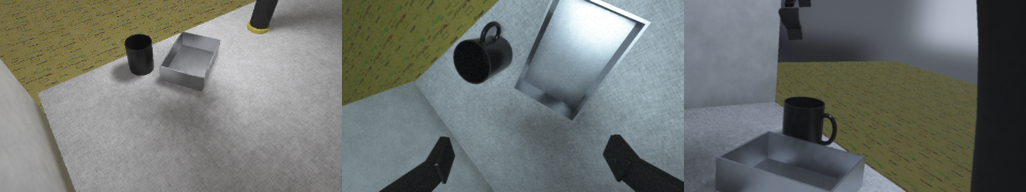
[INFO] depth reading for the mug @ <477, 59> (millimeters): 420
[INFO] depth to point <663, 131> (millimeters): 346
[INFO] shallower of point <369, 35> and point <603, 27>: point <603, 27>
